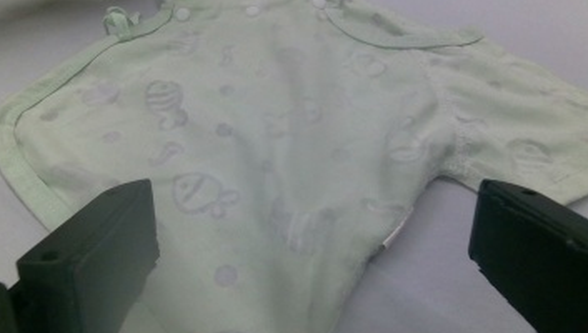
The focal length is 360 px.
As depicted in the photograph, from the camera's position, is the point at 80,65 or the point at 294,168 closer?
the point at 294,168

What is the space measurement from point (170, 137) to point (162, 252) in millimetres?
62

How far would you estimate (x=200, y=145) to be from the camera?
0.566ft

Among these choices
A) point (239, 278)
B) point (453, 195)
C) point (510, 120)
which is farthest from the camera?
point (510, 120)

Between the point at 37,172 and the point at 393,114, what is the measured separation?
17.4 cm

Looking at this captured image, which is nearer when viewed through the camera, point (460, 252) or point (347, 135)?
point (460, 252)

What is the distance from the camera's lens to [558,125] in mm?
179

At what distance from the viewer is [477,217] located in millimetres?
95

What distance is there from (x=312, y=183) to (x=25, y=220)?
0.407ft

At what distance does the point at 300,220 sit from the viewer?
14.5 cm

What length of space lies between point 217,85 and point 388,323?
14.4cm

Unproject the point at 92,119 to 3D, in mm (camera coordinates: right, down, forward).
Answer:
(-107, -25, 187)

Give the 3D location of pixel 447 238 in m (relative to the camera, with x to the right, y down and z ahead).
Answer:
(0.060, 0.028, 0.143)

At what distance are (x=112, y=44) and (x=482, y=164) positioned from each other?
214 mm

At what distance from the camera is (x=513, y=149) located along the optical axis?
168 millimetres

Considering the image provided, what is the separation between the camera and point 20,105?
0.645 ft

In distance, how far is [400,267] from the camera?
0.136 meters

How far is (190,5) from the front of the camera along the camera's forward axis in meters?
0.245

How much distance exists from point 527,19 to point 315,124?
0.572ft

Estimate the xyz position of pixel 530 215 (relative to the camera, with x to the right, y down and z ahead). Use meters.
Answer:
(0.050, 0.010, 0.078)

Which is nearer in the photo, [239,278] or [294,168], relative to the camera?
[239,278]

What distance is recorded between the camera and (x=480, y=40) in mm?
227

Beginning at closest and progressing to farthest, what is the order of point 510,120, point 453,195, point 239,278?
point 239,278 < point 453,195 < point 510,120
